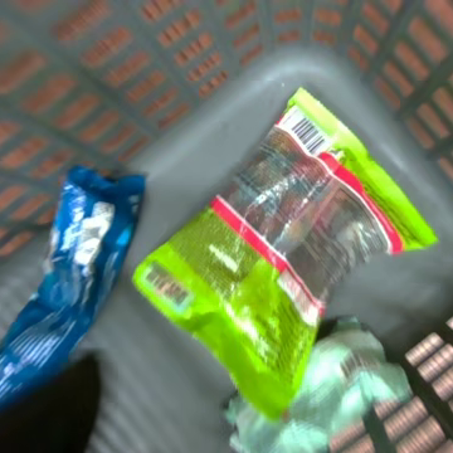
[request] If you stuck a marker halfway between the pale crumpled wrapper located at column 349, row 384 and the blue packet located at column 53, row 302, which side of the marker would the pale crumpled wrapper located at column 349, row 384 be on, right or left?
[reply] right
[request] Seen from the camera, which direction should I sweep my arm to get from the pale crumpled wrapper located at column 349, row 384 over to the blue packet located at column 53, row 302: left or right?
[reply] left
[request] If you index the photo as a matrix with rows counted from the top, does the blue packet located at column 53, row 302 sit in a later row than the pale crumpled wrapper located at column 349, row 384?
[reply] no
